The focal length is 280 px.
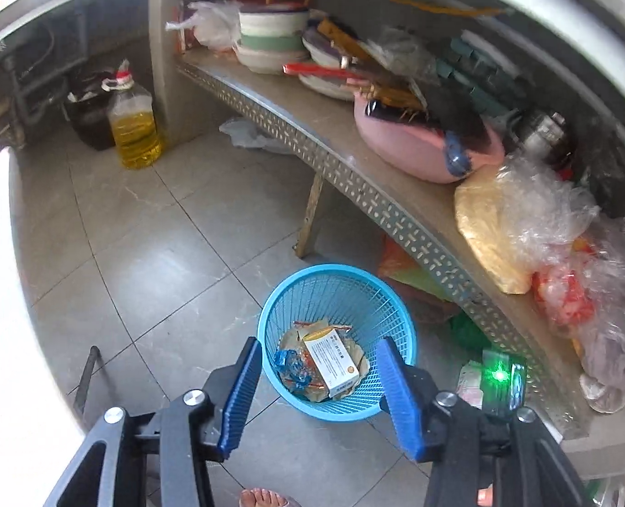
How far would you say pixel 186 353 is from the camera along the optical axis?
53.4 cm

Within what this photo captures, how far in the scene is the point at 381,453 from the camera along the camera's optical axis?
48.2cm

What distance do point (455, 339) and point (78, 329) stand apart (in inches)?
38.39

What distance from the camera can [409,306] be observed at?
616 millimetres

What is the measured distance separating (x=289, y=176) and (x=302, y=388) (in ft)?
2.086

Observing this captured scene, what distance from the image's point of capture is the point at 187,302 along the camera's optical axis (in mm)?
598

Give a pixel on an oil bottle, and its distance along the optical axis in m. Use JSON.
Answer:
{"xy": [133, 130], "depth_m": 0.702}

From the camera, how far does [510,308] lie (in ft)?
1.017

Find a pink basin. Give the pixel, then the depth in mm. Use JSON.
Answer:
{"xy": [421, 144], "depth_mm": 322}

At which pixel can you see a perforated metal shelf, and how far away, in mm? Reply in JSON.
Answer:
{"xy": [362, 185], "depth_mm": 397}

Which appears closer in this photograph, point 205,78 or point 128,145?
point 205,78

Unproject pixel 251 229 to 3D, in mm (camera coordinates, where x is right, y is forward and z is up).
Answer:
(-162, 741, 67)

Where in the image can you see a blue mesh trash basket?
(389, 303)

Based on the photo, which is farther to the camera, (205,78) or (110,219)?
(110,219)

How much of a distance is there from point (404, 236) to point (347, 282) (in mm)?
151

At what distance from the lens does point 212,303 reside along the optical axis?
60.8 centimetres

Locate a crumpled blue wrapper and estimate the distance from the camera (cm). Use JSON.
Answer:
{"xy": [289, 367], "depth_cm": 52.8}

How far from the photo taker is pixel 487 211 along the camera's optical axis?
33.4cm

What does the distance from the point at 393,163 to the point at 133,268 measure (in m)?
0.640

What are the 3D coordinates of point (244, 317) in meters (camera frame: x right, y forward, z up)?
(-0.153, 0.607, -0.141)

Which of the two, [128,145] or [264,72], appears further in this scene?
[128,145]

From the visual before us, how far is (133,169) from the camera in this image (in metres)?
0.794
